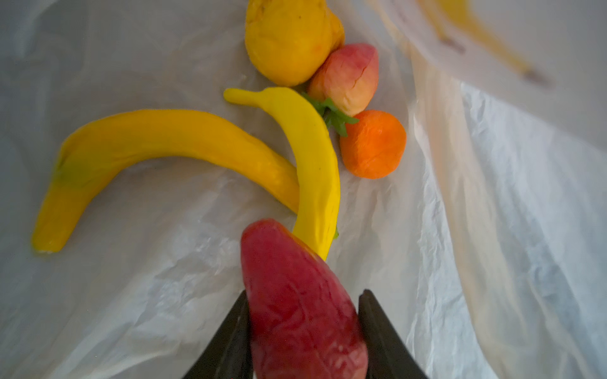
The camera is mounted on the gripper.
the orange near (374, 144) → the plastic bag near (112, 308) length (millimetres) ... 212
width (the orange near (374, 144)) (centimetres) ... 5
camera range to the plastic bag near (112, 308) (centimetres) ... 13
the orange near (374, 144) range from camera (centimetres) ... 18
